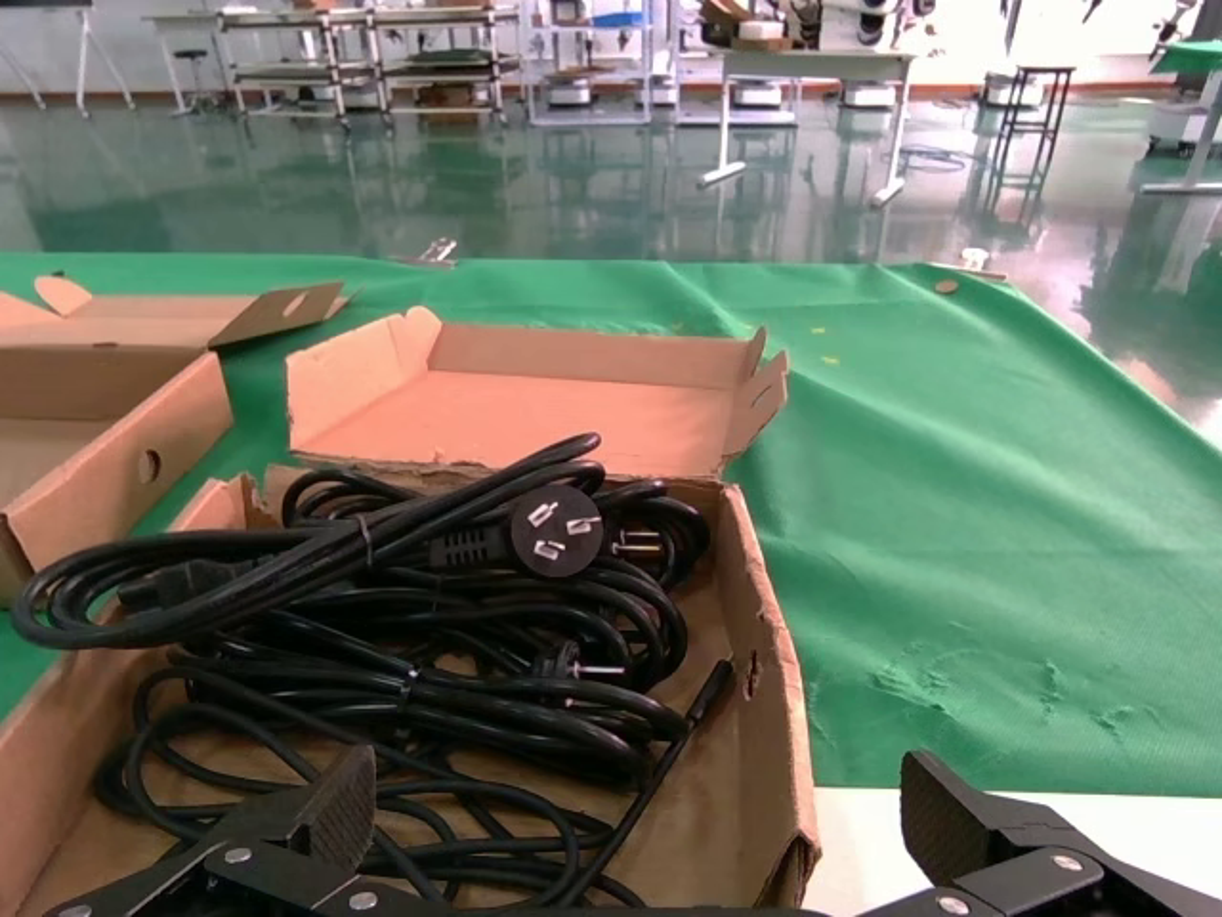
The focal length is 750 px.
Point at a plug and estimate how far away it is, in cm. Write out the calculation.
Position in the image: (556, 522)
Edge pixels: (510, 531), (602, 531)
Span in pixels = 602 - 510 = 92 px
Physical span ≈ 3.7 cm
Distance from the camera = focal length * physical span / span in pixels = 750 * 3.7 / 92 = 30.2 cm
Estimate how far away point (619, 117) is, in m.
4.430
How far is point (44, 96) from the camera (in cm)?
454.8
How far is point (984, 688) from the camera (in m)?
0.308
